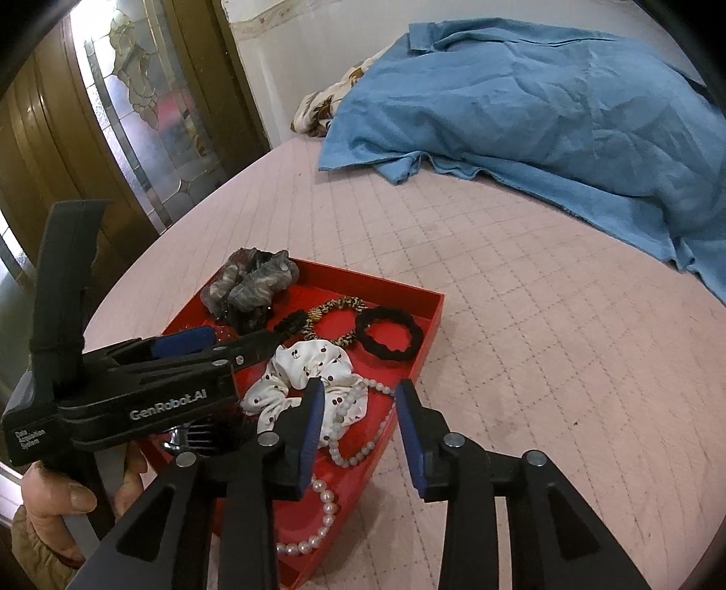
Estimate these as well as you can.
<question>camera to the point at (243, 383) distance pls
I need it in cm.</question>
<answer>21.7 cm</answer>
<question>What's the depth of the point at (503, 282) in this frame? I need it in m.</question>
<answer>0.254 m</answer>
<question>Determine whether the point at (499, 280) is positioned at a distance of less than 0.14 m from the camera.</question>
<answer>No</answer>
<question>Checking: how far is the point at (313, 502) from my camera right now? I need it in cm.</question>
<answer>15.4 cm</answer>
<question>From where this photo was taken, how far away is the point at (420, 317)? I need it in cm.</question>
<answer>24.0 cm</answer>
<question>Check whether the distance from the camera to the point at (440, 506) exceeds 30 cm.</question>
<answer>No</answer>
